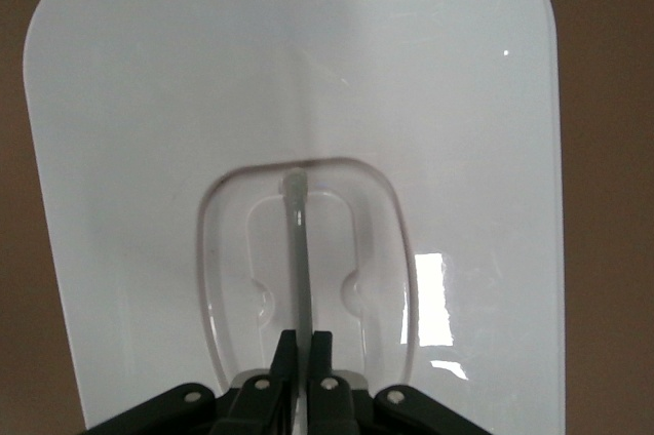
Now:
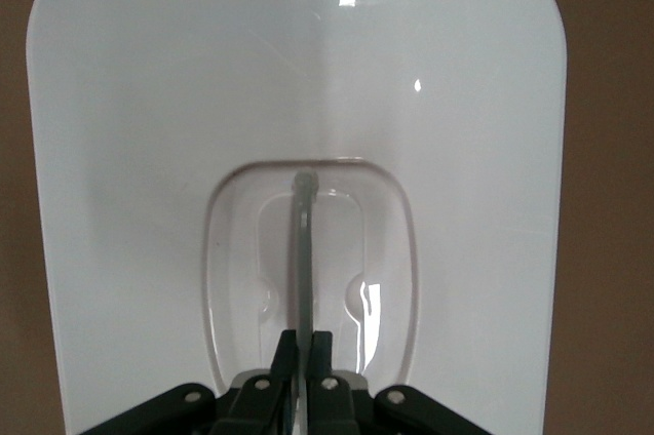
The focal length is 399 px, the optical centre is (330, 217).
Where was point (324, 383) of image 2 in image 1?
on the gripper
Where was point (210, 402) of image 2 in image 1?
on the gripper
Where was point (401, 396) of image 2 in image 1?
on the gripper
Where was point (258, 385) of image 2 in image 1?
on the gripper
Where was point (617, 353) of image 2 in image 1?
out of view
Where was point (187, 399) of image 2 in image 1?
on the gripper
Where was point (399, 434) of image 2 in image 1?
on the gripper
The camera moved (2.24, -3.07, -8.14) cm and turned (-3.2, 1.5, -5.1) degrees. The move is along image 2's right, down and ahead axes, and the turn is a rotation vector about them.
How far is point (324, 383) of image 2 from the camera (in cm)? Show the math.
Same point in image 1: it moves with the camera, so can't triangulate
Depth ≈ 11.9 cm
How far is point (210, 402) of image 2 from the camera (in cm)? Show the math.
Same point in image 1: it moves with the camera, so can't triangulate
Depth ≈ 11.1 cm
